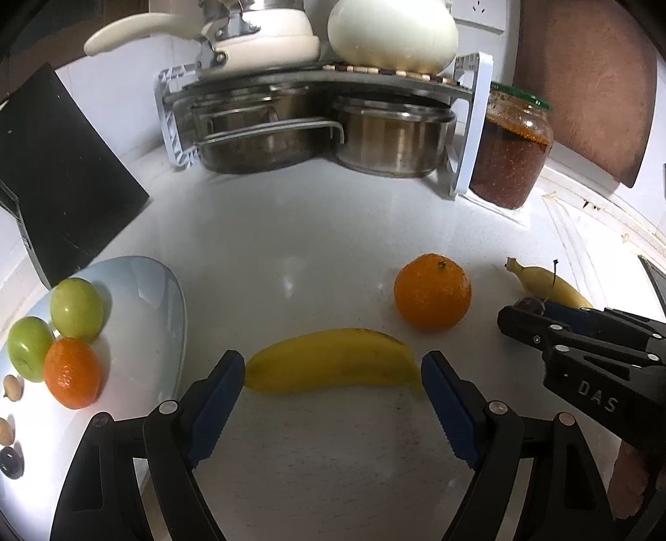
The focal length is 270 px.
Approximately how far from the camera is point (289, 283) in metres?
0.185

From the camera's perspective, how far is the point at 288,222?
0.780 feet

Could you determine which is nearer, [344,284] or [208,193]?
[344,284]

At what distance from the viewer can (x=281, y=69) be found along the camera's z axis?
0.775 ft

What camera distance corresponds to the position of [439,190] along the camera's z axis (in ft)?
0.963

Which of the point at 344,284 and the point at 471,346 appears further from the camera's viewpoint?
the point at 344,284

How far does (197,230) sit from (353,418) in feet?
0.706

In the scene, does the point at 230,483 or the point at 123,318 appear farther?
the point at 123,318

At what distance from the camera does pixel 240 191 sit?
0.936ft

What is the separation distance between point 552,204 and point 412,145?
25.5 cm

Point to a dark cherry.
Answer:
(10, 462)

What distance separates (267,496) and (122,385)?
111mm

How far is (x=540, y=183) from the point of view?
0.327 m

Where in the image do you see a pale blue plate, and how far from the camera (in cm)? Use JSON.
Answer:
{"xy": [158, 288], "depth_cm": 15.3}

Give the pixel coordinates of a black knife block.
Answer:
(59, 180)

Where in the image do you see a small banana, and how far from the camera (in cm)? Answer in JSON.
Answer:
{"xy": [332, 362], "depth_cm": 11.8}

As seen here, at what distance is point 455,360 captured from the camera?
14.1 cm

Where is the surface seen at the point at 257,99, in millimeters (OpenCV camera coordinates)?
(-87, -200, 256)

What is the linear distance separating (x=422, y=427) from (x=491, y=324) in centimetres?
8.9

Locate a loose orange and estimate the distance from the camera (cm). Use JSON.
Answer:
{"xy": [432, 291], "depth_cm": 13.7}

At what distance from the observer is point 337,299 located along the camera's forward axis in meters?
0.175

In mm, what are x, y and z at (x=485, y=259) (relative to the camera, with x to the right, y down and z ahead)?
(133, -11, 206)
